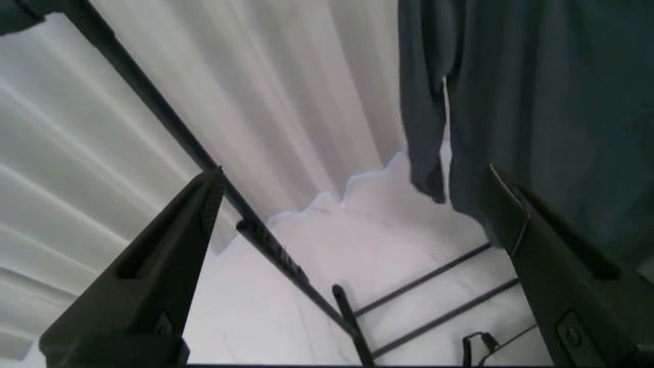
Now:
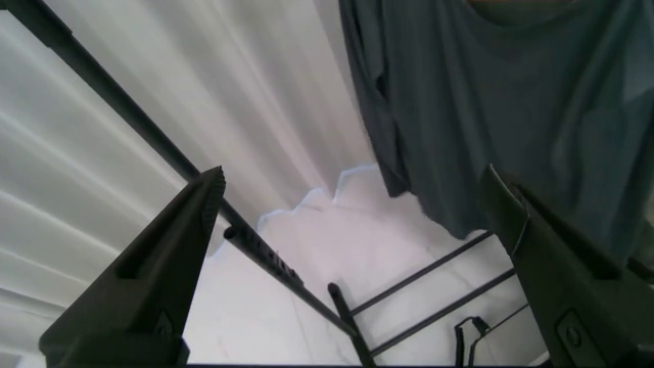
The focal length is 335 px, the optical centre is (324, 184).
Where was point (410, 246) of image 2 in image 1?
[415, 252]
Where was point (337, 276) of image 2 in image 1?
[342, 278]
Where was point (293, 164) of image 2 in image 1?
[304, 166]
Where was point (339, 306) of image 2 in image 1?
[343, 307]
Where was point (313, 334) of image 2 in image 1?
[316, 334]
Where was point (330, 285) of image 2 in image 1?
[334, 287]
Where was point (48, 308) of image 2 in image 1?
[60, 295]
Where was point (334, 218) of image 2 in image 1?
[341, 221]
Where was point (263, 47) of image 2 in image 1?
[279, 51]
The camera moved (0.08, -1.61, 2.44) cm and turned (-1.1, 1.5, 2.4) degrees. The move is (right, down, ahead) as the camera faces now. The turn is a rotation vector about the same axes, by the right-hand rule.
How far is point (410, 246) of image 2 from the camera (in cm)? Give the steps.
Match in image 1: (415, 252)
Lens distortion: small
Corrected for the turn = (415, 252) rotated by (1.1, -1.5, -2.4) degrees = (408, 241)
Disparity in y = 241 − 246 = -5 px, too small to triangulate
Depth by eye ≈ 120.2 cm
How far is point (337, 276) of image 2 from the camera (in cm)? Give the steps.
Match in image 1: (342, 278)
Lens distortion: small
Corrected for the turn = (342, 278) rotated by (1.1, -1.5, -2.4) degrees = (337, 270)
Disparity in y = 270 − 276 = -6 px, too small to triangulate
Depth by eye ≈ 122.7 cm
